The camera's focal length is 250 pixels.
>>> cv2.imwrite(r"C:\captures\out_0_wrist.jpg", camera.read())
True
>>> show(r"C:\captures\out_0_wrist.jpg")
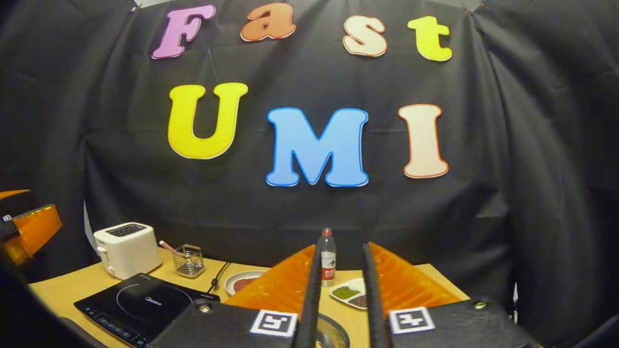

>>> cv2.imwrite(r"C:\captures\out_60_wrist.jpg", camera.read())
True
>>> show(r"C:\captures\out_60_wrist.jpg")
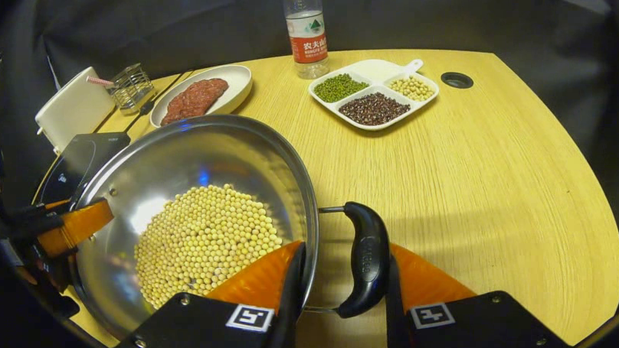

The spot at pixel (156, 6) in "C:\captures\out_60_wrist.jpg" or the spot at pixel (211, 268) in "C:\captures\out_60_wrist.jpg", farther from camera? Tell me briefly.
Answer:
I think the spot at pixel (156, 6) in "C:\captures\out_60_wrist.jpg".
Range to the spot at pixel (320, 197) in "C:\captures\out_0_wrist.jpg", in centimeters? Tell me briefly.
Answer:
The depth is 84.1 centimeters.
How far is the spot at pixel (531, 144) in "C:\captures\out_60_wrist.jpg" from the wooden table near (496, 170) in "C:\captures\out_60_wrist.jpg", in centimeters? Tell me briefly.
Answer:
My estimate is 8.4 centimeters.
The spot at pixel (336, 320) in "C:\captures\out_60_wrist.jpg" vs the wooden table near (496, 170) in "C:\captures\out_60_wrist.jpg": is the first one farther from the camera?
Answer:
No.
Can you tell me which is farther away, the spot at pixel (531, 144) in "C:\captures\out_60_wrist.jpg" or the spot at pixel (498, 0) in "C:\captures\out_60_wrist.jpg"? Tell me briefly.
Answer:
The spot at pixel (498, 0) in "C:\captures\out_60_wrist.jpg" is deeper.
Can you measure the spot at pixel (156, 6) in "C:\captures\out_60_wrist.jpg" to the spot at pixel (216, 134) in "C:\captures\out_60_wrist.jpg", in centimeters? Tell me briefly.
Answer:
Best guess: 56.8 centimeters.
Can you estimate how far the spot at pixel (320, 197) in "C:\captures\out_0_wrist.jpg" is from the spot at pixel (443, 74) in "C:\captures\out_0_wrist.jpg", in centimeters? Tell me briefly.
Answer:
It's about 75.7 centimeters.
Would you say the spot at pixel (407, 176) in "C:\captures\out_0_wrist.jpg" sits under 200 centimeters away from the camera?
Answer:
Yes.
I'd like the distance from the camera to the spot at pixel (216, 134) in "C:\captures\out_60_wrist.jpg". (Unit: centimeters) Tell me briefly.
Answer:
That's 23.8 centimeters.
